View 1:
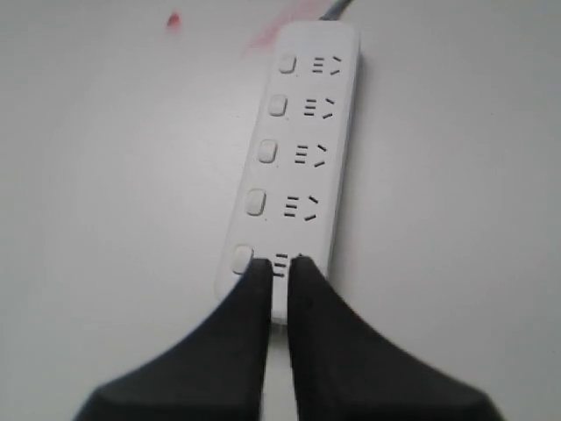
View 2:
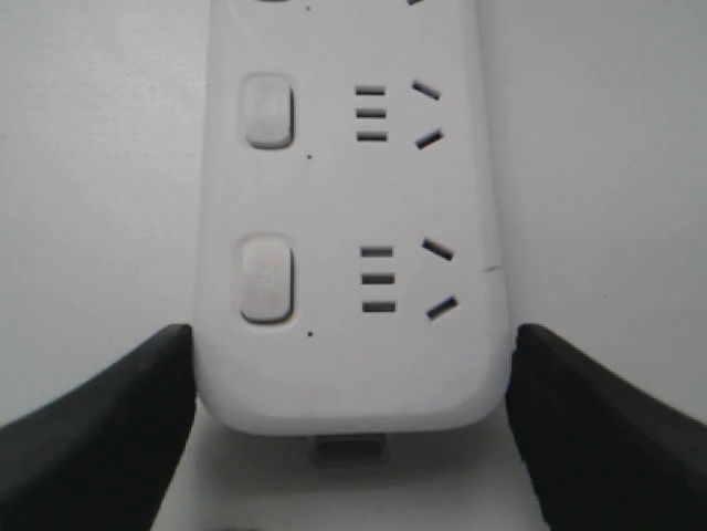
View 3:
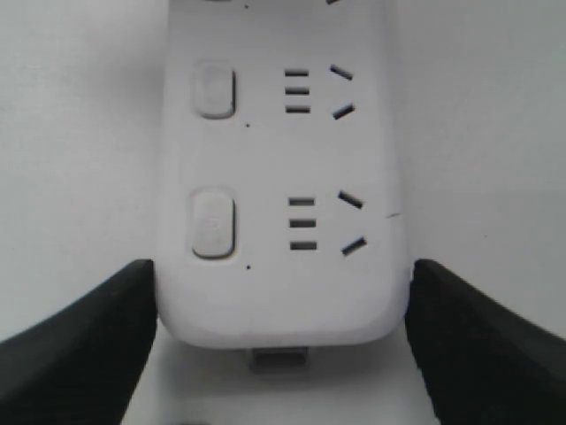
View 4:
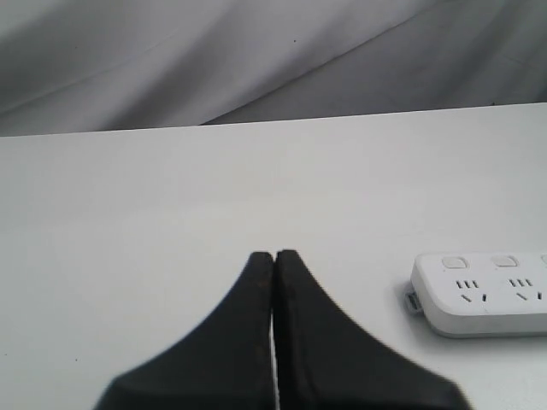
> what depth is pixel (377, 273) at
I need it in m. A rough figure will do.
around 0.38m
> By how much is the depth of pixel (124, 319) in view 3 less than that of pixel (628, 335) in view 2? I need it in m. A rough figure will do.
0.06m
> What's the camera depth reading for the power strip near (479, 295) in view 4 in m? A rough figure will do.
around 0.32m
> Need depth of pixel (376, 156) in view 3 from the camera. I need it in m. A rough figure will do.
around 0.13m
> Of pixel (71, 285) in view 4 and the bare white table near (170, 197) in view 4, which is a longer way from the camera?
the bare white table near (170, 197) in view 4
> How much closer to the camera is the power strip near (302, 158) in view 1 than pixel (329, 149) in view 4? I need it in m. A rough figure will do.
0.29m
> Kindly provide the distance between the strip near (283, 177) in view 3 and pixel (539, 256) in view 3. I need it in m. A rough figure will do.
around 0.10m
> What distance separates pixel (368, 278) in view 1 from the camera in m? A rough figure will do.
around 0.30m
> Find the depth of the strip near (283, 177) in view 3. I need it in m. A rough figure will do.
around 0.13m
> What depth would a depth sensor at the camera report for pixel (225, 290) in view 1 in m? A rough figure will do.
around 0.28m
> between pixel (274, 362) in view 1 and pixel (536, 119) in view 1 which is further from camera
pixel (536, 119) in view 1
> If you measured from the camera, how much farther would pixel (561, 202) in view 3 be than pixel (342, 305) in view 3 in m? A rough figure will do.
around 0.05m
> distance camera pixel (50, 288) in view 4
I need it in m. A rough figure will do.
around 0.38m
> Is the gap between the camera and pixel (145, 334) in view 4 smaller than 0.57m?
yes
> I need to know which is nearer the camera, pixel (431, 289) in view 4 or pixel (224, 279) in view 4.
pixel (431, 289) in view 4
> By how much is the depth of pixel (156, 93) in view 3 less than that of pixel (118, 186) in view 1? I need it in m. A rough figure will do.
0.19m
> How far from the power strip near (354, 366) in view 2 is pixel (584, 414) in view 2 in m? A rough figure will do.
around 0.05m
